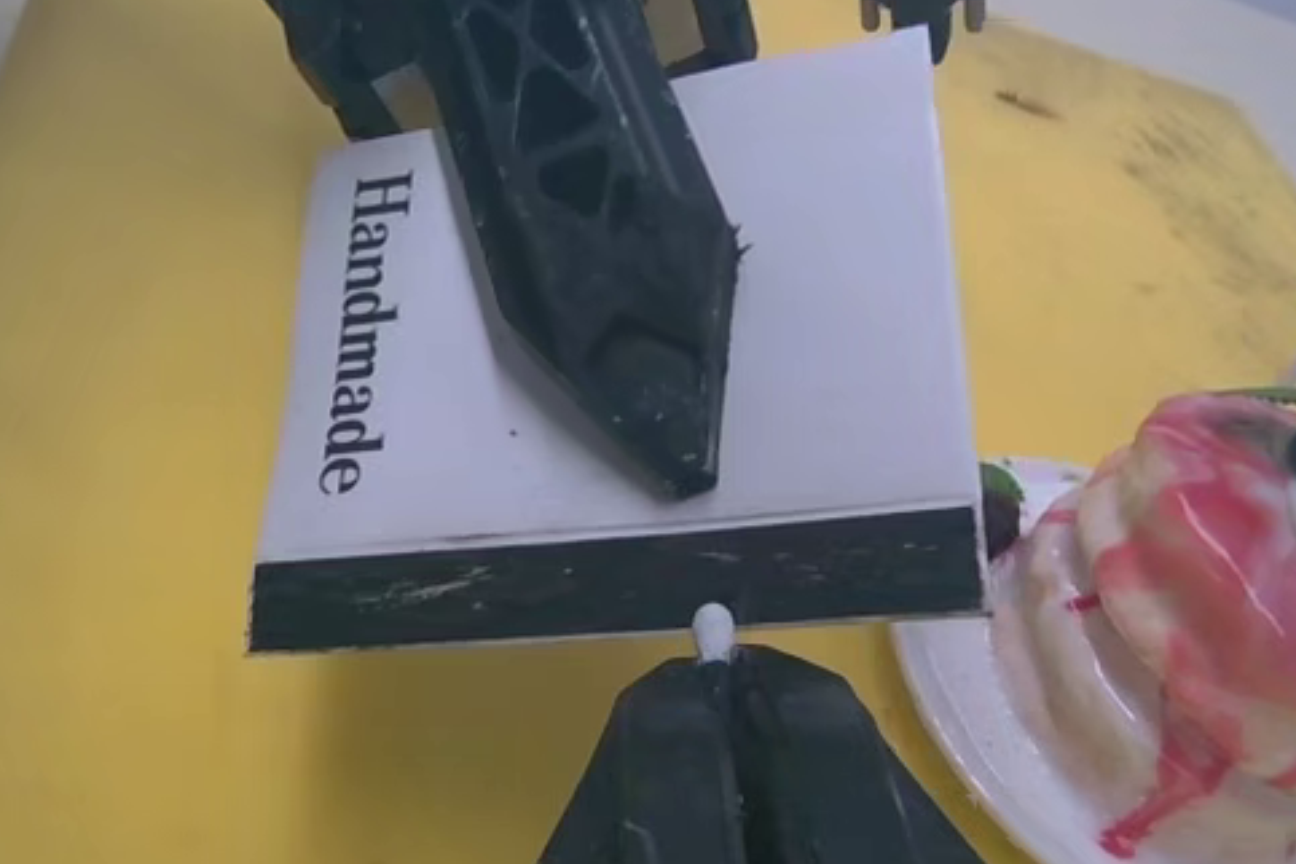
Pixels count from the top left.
* **the black strip @ (897, 564) longest visible dimension:** 8 cm.
* **the black strip @ (897, 564) observed depth:** 11 cm.
